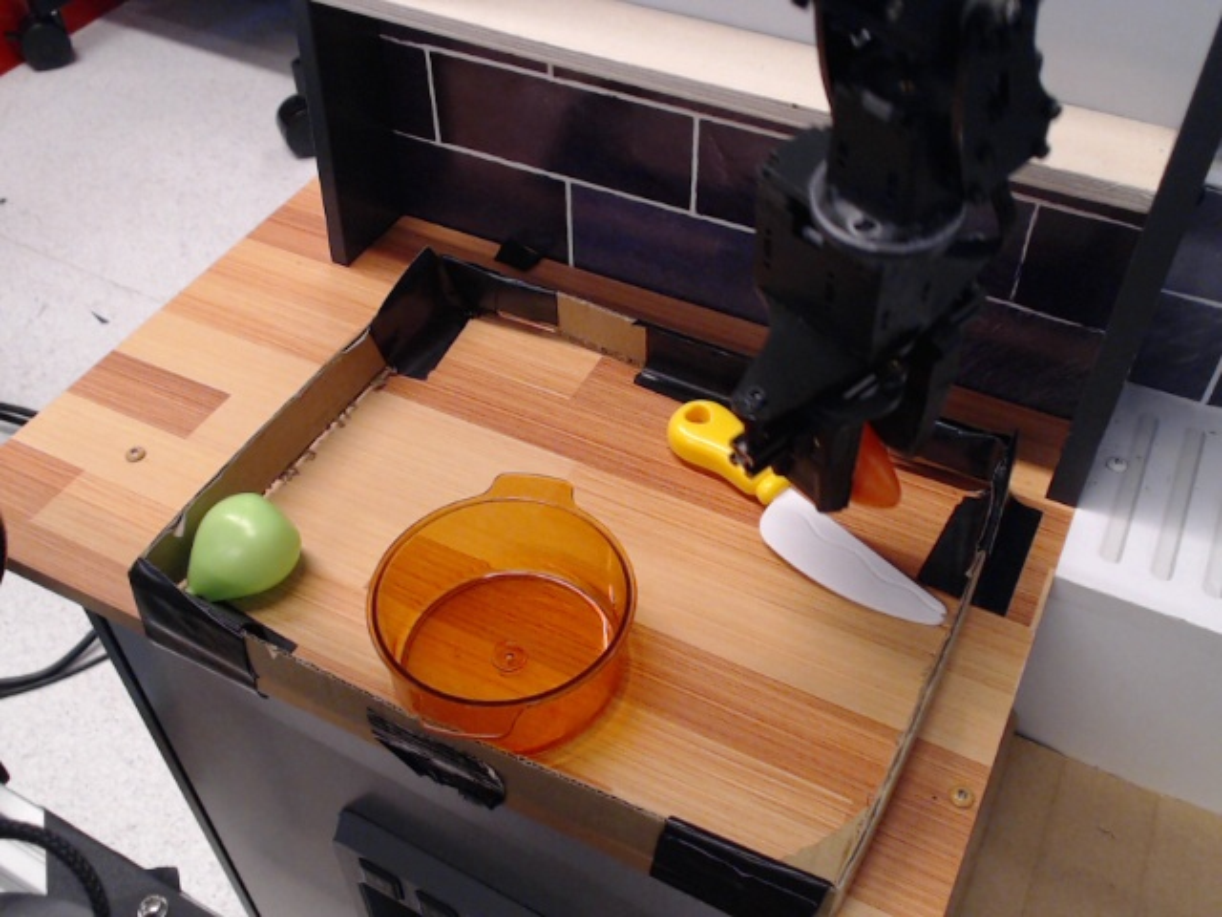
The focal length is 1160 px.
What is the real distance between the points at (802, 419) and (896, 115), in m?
0.10
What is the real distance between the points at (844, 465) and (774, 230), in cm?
7.4
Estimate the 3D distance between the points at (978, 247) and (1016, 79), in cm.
9.4
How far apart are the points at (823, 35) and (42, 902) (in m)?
0.27
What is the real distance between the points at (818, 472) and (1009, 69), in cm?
12.7
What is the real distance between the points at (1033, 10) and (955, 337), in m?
0.12
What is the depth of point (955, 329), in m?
0.35
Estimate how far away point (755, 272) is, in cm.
34.2
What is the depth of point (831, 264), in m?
0.31
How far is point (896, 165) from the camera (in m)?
0.28
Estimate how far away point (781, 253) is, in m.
0.33
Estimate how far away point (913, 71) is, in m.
0.28
